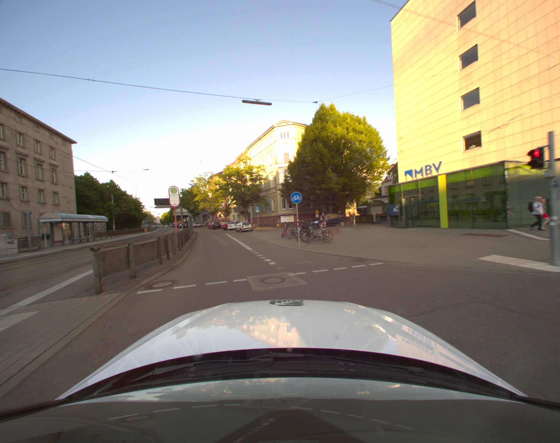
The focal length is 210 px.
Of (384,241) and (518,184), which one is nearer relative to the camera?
(384,241)

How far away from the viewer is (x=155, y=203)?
47.9 ft

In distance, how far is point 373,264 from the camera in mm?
6843

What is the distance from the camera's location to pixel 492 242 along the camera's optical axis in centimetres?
873

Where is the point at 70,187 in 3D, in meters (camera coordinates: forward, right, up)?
(43.39, -44.19, 6.62)

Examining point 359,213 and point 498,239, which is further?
point 359,213

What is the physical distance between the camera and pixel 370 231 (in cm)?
1644

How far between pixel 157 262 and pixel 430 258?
32.6 feet

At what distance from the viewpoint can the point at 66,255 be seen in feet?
46.6

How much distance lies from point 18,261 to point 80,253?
2924 mm

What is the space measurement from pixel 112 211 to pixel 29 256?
56155 millimetres

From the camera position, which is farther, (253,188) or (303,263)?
(253,188)

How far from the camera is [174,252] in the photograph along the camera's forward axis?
9706mm

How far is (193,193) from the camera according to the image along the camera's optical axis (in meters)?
52.2

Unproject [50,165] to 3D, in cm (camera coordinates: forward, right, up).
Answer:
(3832, -4272, 983)

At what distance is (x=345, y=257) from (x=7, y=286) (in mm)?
11176

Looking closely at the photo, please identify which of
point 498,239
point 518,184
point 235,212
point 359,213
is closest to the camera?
point 498,239

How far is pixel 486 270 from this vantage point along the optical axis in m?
5.69

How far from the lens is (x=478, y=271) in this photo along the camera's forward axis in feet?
18.2

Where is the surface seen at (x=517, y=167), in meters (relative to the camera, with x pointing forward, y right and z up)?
(14.67, 16.36, 3.66)

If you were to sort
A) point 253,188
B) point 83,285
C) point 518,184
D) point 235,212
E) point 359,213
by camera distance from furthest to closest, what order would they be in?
point 235,212
point 359,213
point 253,188
point 518,184
point 83,285

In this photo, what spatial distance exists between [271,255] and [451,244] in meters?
7.78

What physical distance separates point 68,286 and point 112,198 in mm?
70124
